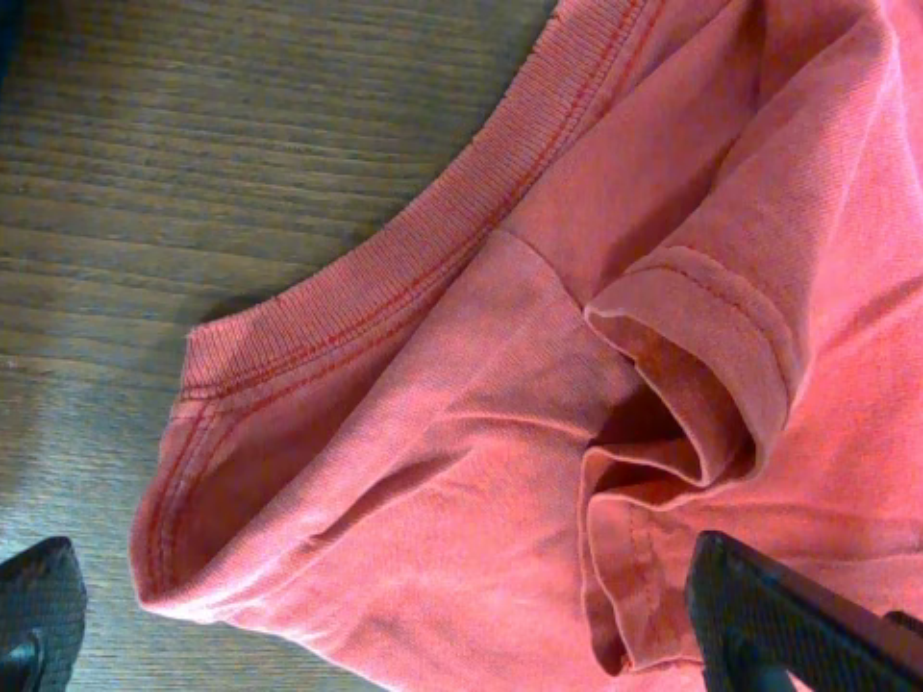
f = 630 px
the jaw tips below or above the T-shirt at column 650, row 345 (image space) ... below
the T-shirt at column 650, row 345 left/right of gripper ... right
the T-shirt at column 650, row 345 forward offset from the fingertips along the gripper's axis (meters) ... 0.05
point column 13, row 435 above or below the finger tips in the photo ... above
